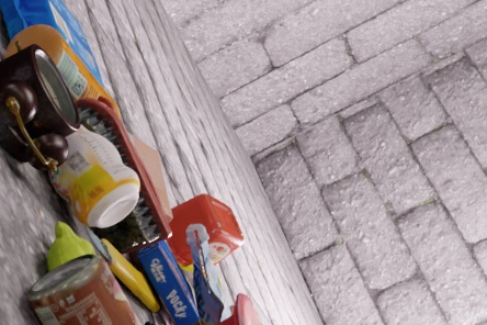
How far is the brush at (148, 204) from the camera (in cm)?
92.0
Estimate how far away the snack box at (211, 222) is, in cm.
121.2
